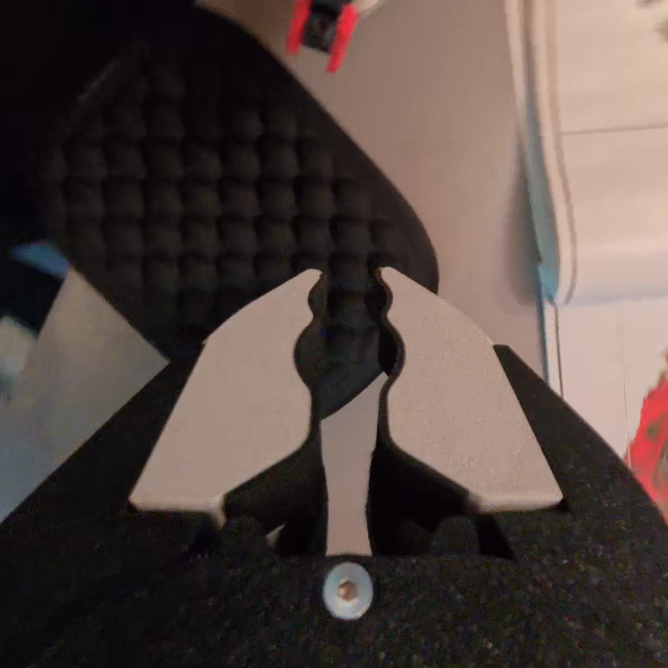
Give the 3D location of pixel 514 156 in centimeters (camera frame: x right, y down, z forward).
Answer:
(8.3, -8.2, 18.2)

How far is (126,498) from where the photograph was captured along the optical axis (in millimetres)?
67

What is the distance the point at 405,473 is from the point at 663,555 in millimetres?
37

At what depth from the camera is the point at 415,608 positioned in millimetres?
51

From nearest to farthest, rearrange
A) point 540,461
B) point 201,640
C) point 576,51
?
point 201,640 < point 540,461 < point 576,51

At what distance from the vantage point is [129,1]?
0.174m

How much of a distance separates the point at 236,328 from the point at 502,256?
0.462ft

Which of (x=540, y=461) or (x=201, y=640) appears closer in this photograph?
(x=201, y=640)

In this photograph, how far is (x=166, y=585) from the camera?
0.054 meters

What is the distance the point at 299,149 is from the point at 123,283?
94mm

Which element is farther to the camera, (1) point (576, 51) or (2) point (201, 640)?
(1) point (576, 51)

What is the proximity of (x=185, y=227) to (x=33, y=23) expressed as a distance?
0.113m

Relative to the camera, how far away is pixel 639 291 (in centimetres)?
17.9

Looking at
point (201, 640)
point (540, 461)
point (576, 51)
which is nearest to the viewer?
point (201, 640)

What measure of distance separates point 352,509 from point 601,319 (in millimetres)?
153

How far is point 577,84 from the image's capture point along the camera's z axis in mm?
170

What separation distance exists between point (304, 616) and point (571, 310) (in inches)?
7.40

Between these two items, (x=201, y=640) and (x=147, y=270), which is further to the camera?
(x=147, y=270)

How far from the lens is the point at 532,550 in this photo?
0.193 ft

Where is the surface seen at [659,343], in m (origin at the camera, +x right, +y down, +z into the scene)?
(0.156, 0.004, 0.193)

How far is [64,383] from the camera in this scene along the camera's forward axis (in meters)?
0.213

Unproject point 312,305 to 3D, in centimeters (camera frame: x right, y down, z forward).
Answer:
(-0.5, -0.8, 11.0)

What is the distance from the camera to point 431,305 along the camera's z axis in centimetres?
10.7
